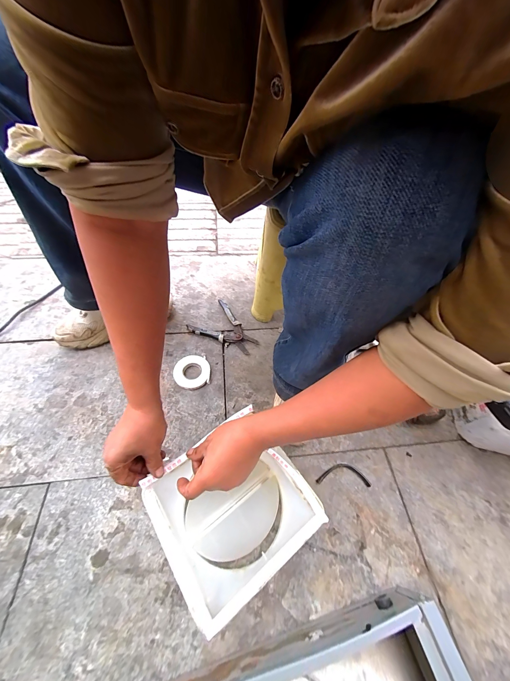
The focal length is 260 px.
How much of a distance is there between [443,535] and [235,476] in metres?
0.385

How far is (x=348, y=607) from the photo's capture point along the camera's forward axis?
0.372 m

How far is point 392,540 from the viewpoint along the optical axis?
0.420 m

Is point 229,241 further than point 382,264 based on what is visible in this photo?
Yes

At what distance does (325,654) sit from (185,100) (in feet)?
1.816

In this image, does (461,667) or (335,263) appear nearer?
(335,263)

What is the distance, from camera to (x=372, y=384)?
0.780ft

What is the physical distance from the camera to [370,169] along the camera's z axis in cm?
14.7

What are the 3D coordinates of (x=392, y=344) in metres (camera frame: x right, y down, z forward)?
(0.121, 0.004, 0.225)

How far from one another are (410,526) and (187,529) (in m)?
0.367

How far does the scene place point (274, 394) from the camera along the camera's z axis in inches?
21.67

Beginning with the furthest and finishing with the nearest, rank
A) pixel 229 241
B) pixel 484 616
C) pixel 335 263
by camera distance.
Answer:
pixel 229 241, pixel 484 616, pixel 335 263

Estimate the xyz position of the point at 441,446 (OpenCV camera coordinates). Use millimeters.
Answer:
(367, 209, 505)

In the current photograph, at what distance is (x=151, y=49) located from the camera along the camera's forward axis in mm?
152

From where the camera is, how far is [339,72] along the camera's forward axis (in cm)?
13.5

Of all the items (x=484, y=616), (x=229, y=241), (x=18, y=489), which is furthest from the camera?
(x=229, y=241)

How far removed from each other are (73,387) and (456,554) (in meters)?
0.760

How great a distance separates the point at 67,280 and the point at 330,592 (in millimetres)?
660

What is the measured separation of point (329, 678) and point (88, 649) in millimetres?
321

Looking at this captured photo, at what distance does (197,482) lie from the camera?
30.8 centimetres

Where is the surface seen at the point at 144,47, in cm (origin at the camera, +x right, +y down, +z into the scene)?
(-6.5, -17.2, 15.0)

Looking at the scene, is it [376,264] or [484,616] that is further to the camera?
[484,616]

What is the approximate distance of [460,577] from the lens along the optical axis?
39.5 cm
